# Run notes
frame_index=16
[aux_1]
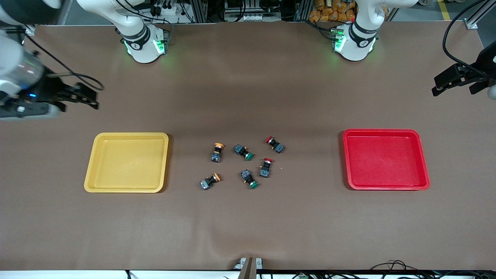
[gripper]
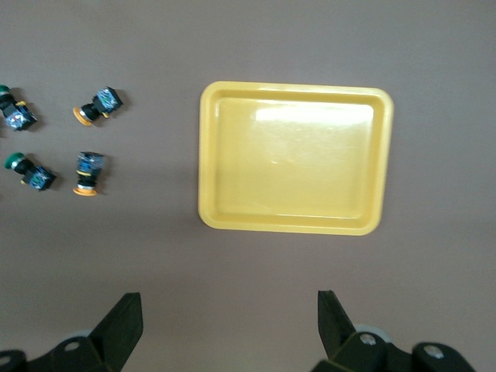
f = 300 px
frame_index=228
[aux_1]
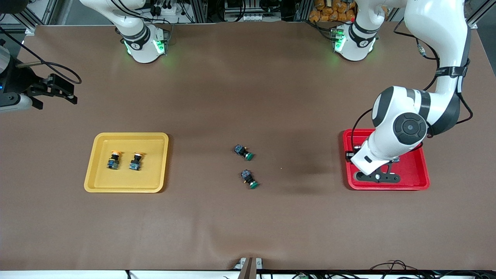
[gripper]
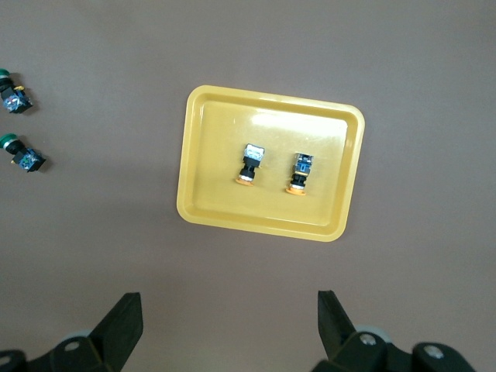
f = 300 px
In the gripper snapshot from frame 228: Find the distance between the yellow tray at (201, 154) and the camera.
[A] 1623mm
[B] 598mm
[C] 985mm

[B]

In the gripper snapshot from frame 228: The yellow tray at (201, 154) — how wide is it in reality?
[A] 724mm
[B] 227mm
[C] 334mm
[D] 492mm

[C]

